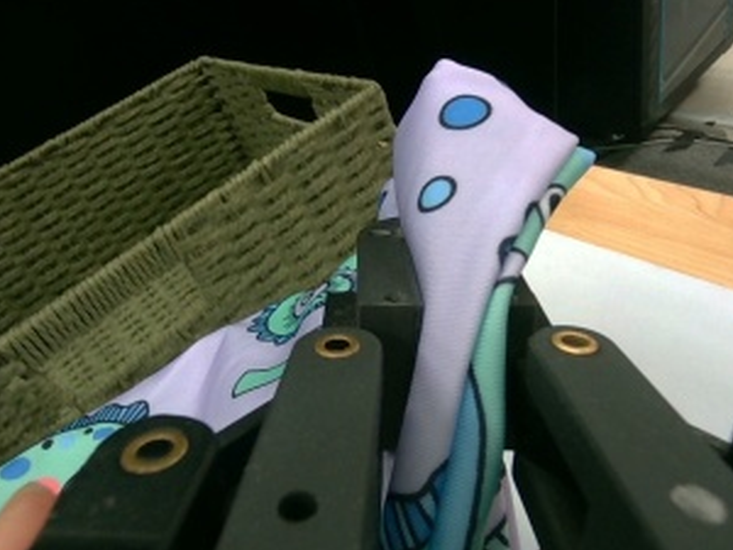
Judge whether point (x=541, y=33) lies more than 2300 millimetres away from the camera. nope
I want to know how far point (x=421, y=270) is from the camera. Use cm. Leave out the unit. 9.0
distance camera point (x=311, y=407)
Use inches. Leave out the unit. 2.5
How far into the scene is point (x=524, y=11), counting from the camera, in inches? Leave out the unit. 47.4
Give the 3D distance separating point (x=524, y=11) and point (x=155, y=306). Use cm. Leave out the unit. 121.6
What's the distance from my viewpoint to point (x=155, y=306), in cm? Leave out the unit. 26.7
